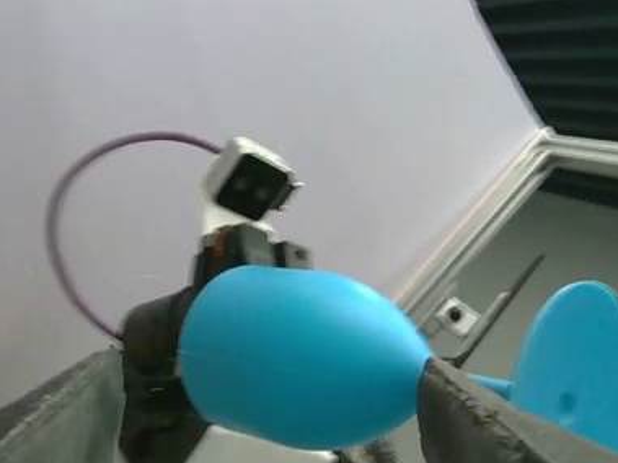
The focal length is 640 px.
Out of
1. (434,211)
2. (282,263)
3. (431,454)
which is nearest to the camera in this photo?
(431,454)

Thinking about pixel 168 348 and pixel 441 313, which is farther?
pixel 441 313

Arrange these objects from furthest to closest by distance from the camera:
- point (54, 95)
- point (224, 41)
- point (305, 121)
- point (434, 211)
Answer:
point (434, 211), point (305, 121), point (224, 41), point (54, 95)

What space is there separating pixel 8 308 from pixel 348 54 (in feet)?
1.646

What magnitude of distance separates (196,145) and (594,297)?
0.600 meters

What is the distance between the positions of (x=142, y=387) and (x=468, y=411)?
366 millimetres

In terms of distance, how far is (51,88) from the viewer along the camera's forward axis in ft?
2.194

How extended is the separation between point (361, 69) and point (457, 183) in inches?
9.08

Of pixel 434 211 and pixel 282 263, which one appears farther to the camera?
pixel 434 211

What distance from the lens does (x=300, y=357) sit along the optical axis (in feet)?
0.515

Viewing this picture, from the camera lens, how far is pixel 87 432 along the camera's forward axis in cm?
12.0

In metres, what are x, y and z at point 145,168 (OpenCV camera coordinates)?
(-0.187, -0.071, 0.732)

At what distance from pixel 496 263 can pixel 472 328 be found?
291.8cm

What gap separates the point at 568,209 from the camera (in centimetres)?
367.1

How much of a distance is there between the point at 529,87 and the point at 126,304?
283.3cm

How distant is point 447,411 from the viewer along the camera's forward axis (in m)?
0.121

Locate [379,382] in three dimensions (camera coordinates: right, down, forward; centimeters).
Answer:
(1.6, 3.6, 14.9)

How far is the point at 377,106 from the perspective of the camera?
2.759ft

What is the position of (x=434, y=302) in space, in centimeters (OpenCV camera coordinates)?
(18.2, 10.4, 93.7)

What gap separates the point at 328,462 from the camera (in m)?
0.591

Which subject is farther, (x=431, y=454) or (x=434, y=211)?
(x=434, y=211)

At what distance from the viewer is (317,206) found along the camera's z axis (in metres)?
0.840

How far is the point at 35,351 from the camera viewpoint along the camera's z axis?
73.1 cm
